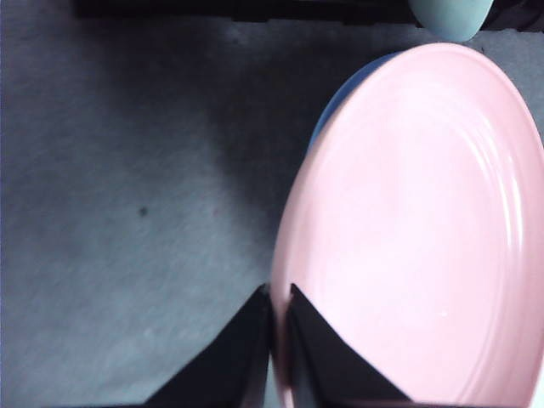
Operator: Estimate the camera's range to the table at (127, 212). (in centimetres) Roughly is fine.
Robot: 23 centimetres
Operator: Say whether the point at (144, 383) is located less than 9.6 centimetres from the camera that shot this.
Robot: No
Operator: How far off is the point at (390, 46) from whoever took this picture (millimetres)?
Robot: 292 millimetres
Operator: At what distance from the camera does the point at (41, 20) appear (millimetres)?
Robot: 210 millimetres
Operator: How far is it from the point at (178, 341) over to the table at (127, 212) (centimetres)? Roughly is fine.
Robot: 9 centimetres
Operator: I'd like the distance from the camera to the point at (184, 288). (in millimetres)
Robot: 242 millimetres
